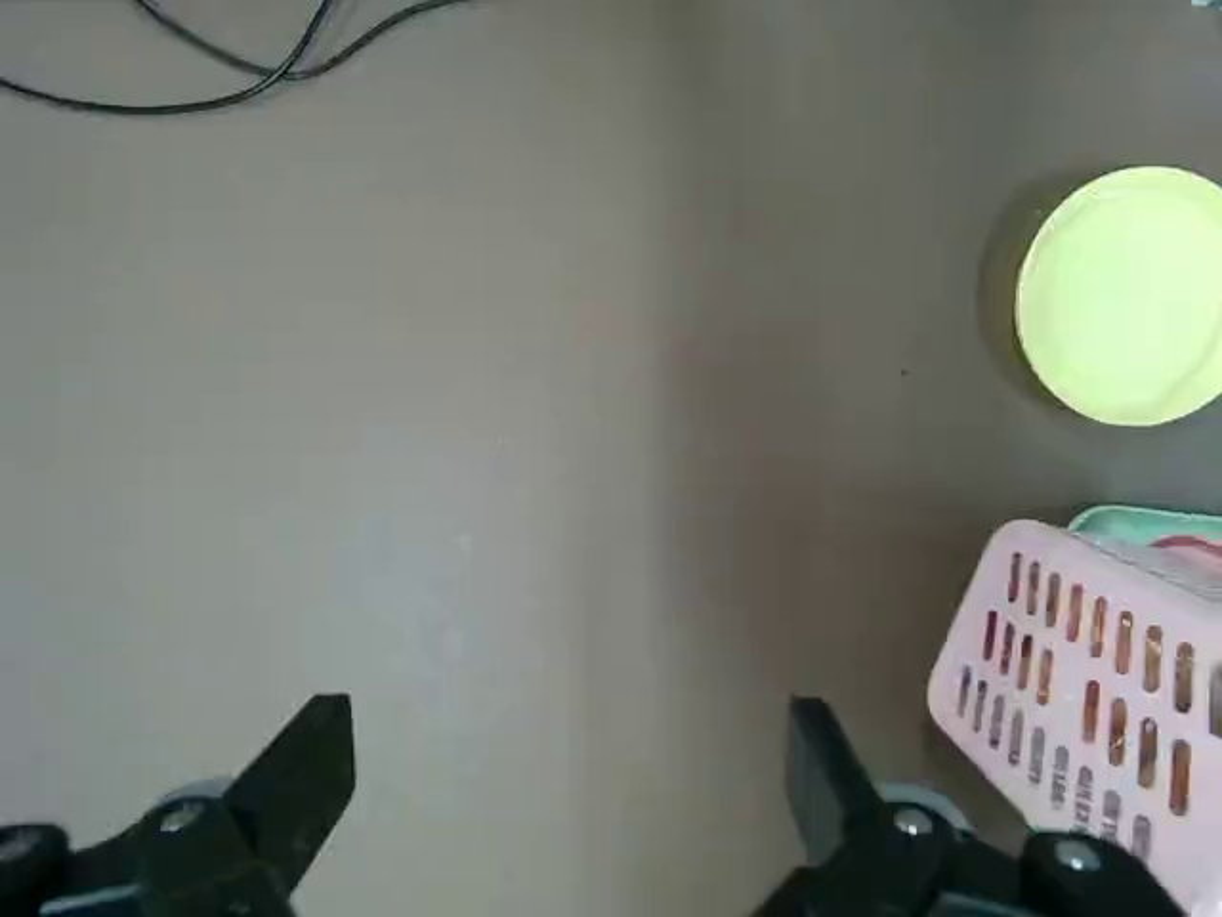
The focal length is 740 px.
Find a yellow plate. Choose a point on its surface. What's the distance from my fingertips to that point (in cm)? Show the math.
Where the fingertips would meet: at (574, 709), depth ~ 15.6 cm
Yellow plate: at (1117, 319), depth ~ 54.8 cm
Forward = object depth - fingertip depth = 54.8 - 15.6 = 39.2 cm
Right of the fingertips ~ 38.5 cm
Down from the fingertips ~ -16.2 cm
Total distance = sqrt(forward**2 + right**2 + down**2) = sqrt(39.2**2 + 38.5**2 + (-16.2)**2) = 57.3 cm
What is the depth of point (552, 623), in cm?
56.7
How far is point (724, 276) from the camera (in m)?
0.55
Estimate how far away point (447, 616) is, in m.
0.56
